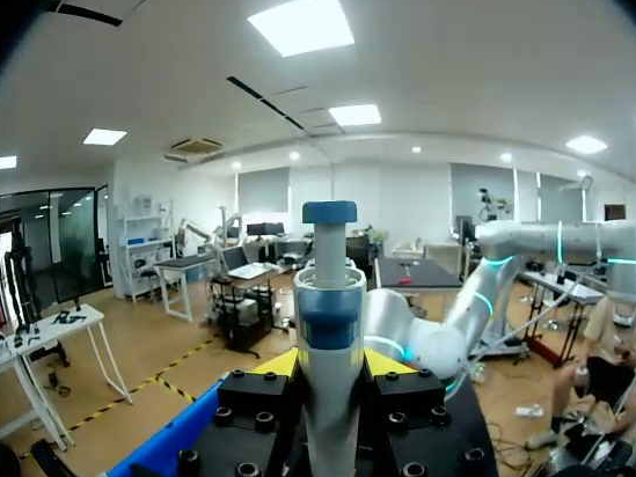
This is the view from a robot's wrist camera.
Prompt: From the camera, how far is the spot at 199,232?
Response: Somewhere near 2.656 metres.

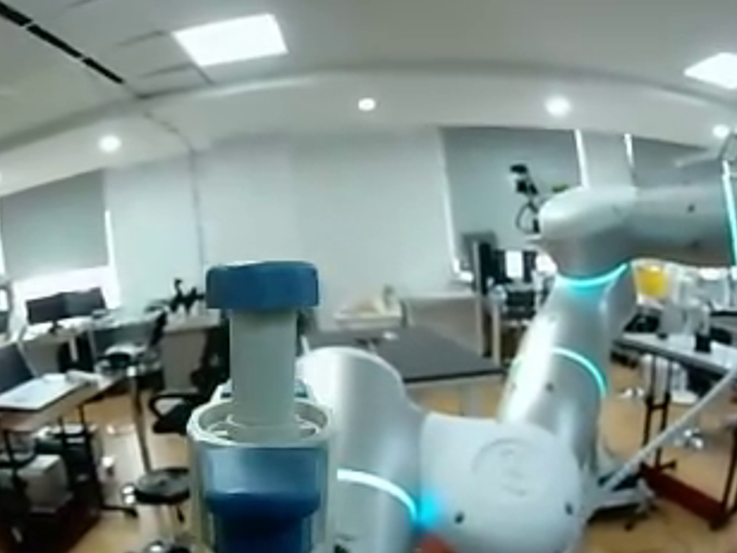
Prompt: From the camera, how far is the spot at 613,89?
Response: Somewhere near 3.854 metres.

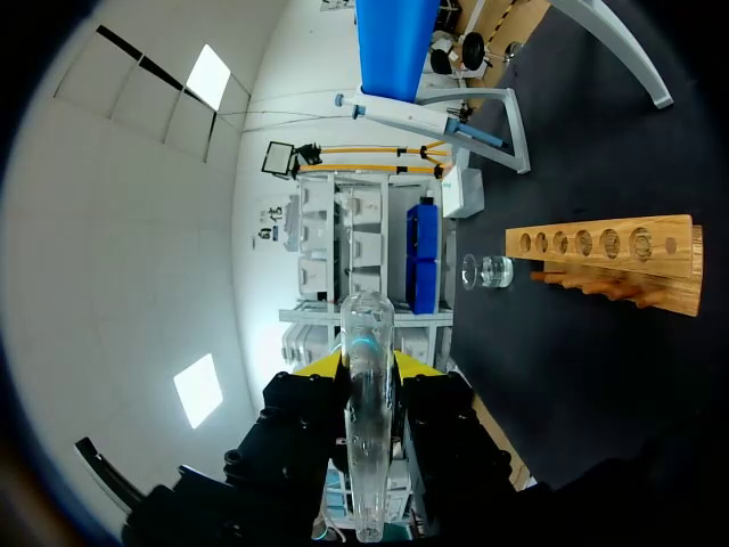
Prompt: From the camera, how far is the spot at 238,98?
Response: Somewhere near 2.049 metres.

